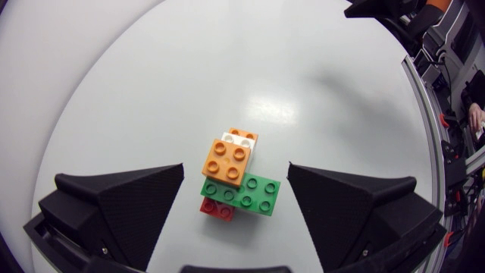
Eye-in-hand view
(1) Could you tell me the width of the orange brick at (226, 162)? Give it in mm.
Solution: 30
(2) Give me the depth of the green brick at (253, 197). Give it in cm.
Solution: 13.4
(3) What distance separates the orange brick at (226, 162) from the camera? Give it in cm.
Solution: 13.1
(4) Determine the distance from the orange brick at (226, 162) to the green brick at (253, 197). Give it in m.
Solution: 0.039
